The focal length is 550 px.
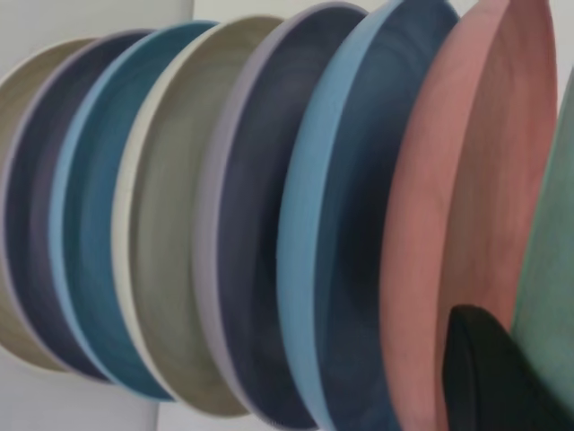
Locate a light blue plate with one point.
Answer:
(341, 225)

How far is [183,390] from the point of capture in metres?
0.226

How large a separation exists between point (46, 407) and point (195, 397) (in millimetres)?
267

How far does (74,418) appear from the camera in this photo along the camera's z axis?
45.4 centimetres

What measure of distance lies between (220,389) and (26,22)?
349mm

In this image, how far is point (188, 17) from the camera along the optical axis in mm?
448

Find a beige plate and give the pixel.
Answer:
[170,242]

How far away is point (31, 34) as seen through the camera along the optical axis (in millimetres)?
439

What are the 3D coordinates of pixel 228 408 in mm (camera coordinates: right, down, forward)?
(-29, 83, 246)

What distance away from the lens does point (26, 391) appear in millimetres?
426

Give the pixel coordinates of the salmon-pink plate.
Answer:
(466, 206)

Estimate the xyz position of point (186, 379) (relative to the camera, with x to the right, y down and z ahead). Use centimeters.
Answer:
(-4.4, 6.5, 22.8)

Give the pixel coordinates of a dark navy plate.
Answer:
(260, 206)

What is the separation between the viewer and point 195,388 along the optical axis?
231 mm

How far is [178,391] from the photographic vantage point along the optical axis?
22.5 cm

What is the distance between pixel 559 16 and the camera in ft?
1.044
